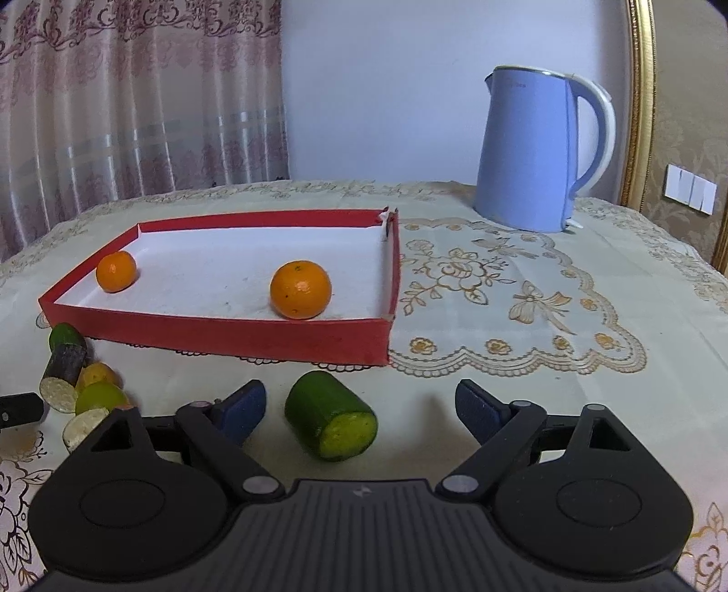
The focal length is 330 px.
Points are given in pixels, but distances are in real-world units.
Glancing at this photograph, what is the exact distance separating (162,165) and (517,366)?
43.05 inches

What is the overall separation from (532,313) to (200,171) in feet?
3.624

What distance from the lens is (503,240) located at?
1.222ft

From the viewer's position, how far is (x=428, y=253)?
1.109 ft

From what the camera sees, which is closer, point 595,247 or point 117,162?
point 595,247

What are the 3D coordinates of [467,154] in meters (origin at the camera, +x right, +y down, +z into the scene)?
(0.335, -0.470, 0.970)

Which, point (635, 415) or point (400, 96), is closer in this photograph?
point (635, 415)

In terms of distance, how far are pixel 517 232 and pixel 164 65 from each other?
1.061m

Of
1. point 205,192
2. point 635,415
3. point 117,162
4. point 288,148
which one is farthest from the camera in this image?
point 288,148

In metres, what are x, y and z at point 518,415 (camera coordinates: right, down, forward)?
(0.043, 0.030, 0.081)

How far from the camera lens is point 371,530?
0.147 ft

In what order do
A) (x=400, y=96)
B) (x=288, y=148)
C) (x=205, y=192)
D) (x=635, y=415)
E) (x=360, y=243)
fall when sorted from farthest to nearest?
1. (x=288, y=148)
2. (x=400, y=96)
3. (x=205, y=192)
4. (x=360, y=243)
5. (x=635, y=415)

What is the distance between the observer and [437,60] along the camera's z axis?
2.754 feet

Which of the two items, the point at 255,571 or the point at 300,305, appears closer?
the point at 255,571

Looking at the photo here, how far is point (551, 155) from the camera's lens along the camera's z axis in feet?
1.182

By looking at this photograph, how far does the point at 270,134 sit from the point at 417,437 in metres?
1.367

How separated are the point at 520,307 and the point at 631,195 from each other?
0.730 metres

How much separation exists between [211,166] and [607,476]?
4.146 feet

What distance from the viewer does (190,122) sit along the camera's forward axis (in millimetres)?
890

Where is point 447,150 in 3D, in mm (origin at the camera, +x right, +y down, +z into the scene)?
(278, -490, 990)

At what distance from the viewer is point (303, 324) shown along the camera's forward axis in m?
0.183

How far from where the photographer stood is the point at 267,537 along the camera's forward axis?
0.042 m

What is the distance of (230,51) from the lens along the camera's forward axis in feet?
3.022
